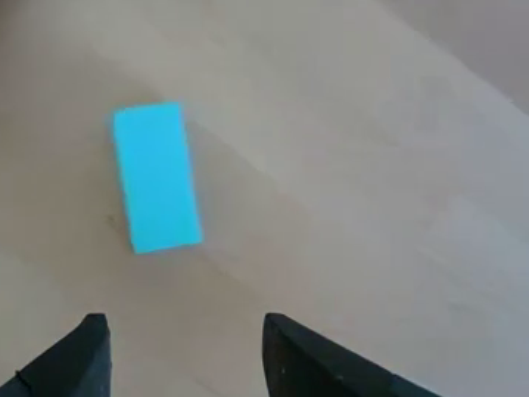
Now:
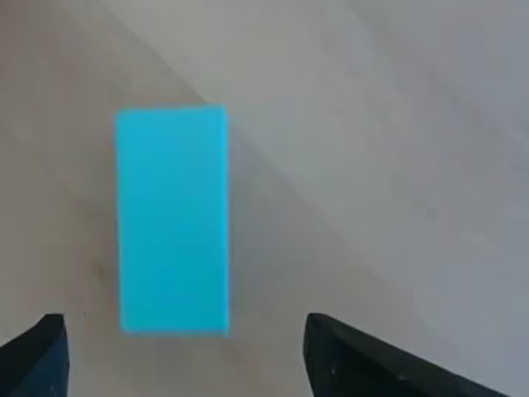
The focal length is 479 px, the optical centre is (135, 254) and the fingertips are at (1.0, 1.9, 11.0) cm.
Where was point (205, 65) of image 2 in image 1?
[156, 74]
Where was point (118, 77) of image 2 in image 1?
[101, 89]
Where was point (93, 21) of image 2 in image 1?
[78, 53]
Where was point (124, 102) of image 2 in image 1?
[108, 106]
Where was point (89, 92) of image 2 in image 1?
[82, 102]
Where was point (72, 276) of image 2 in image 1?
[90, 228]
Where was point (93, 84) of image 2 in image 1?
[85, 97]
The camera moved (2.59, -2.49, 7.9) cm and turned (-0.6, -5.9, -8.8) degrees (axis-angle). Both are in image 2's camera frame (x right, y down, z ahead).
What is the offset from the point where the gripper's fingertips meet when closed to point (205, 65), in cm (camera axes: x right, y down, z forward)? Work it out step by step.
Same point in image 1: (156, 74)
Lens distortion: small
Without the rotation = (156, 74) rotated by (0.6, 5.9, 8.8) degrees = (234, 75)
Disparity in x = 234 - 205 = 29 px
Pixels from centre = 234 - 135 = 99 px
Depth = (focal length × move right - pixels from centre × move ahead) / disparity = (479 × 2.59 - 99 × 7.9) / 29 = (1240.61 - 782.1) / 29 = 458.51 / 29 = 15.8 cm
Right of the camera = (x - centre x) × depth / focal length = (205 - 135) × 15.8 / 479 = 2.3 cm
Down from the camera = (y - centre y) × depth / focal length = (65 - 254) × 15.8 / 479 = -6.2 cm
Offset = (right, down, depth) - fingertips = (2.3, -6.2, 15.8) - (1.0, 1.9, 11.0) = (1.3, -8.1, 4.8) cm
Between the fingers? no
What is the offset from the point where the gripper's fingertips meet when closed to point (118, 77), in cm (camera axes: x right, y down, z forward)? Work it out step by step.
Same point in image 1: (101, 89)
Lens distortion: small
Without the rotation = (101, 89) rotated by (0.6, 5.9, 8.8) degrees = (176, 84)
Disparity in x = 176 - 118 = 58 px
Pixels from centre = 176 - 135 = 41 px
Depth = (focal length × move right - pixels from centre × move ahead) / disparity = (479 × 2.59 - 41 × 7.9) / 58 = (1240.61 - 323.9) / 58 = 916.71 / 58 = 15.8 cm
Right of the camera = (x - centre x) × depth / focal length = (118 - 135) × 15.8 / 479 = -0.6 cm
Down from the camera = (y - centre y) × depth / focal length = (77 - 254) × 15.8 / 479 = -5.8 cm
Offset = (right, down, depth) - fingertips = (-0.6, -5.8, 15.8) - (1.0, 1.9, 11.0) = (-1.6, -7.7, 4.8) cm
Between the fingers? no
